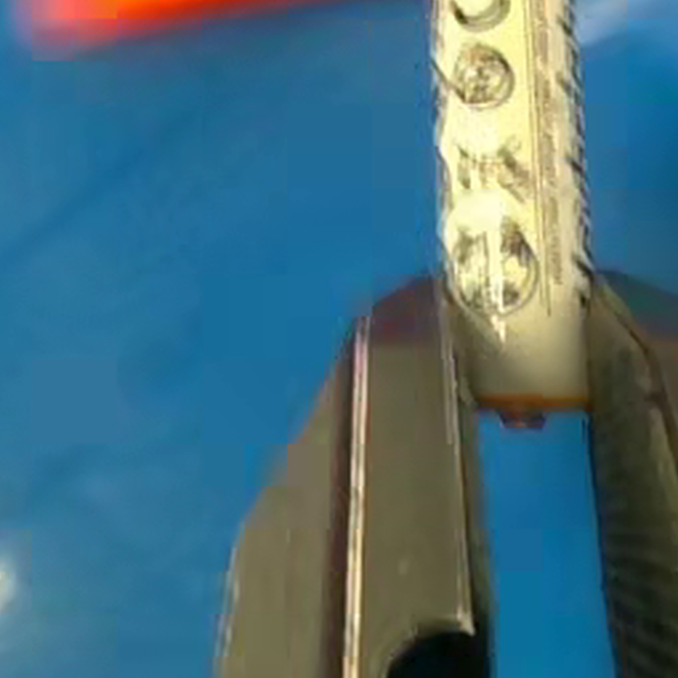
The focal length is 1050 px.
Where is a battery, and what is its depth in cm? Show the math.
Position in the image: (506, 46)
Opposite edges: (437, 162), (581, 154)
Size in pixels = sqrt((581 - 437)^2 + (162 - 154)^2) = 144 px
Real size ≈ 1.3 cm
Distance from the camera = focal length * real size / size in pixels = 1050 * 1.3 / 144 = 9.5 cm
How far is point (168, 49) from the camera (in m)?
0.15
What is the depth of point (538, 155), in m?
0.10
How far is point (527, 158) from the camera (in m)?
0.10
